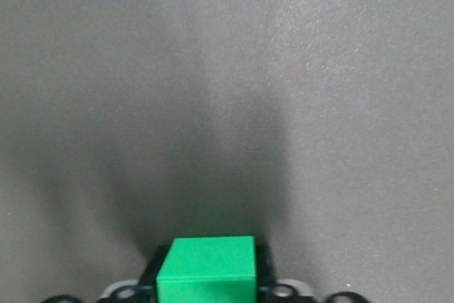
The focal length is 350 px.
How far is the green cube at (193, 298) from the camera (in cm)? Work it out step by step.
Real span ≈ 3.5 cm
Opposite edges: (158, 298), (256, 298)
Apparent span = 256 − 158 = 98 px
Distance from the camera = focal length × real span / apparent span = 350 × 3.5 / 98 = 12.5 cm
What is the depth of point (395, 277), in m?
0.151
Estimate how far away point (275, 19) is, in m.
0.138
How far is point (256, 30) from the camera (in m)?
0.139
